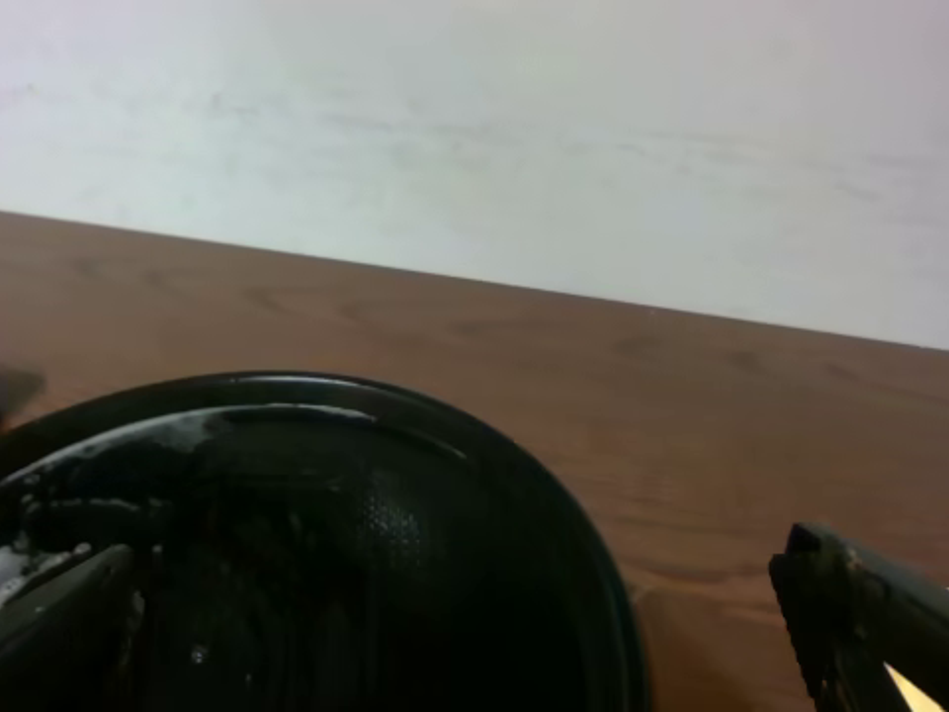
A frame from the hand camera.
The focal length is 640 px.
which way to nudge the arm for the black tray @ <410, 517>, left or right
left

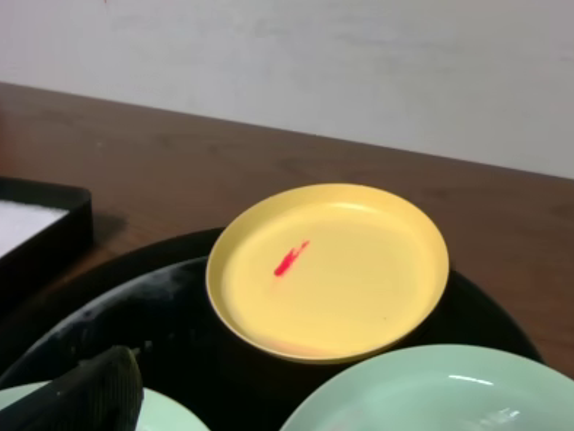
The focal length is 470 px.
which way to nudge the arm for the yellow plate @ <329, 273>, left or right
left

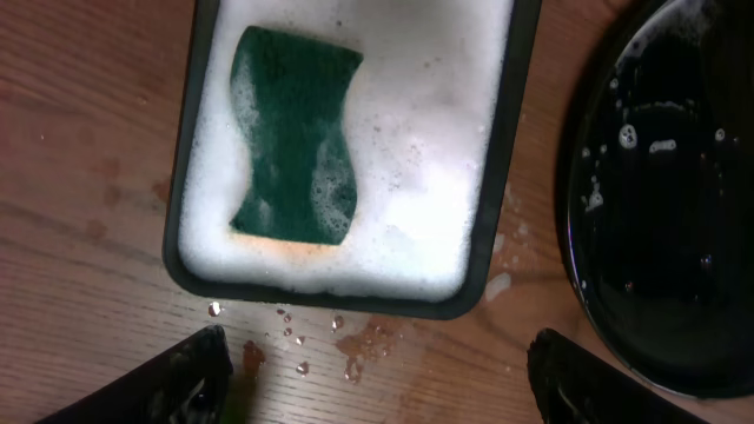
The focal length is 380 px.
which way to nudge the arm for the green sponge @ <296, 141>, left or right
left

